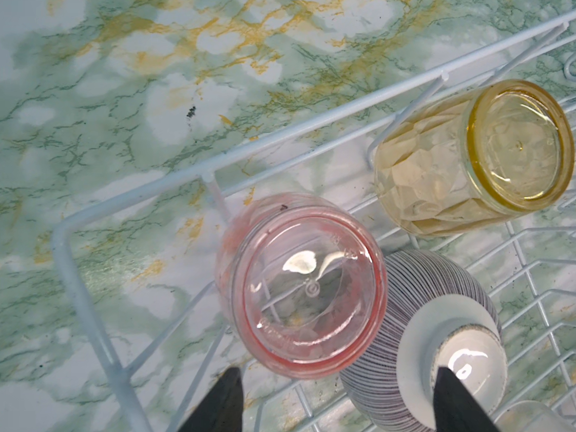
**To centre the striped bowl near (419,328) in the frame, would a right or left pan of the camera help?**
right

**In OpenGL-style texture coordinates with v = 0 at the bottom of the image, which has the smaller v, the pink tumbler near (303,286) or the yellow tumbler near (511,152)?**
the pink tumbler

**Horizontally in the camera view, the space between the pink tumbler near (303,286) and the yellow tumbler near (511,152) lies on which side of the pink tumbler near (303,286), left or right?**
right

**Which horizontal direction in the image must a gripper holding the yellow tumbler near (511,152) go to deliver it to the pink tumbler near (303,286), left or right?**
left

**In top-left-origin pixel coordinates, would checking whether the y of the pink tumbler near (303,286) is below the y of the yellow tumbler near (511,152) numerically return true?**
no

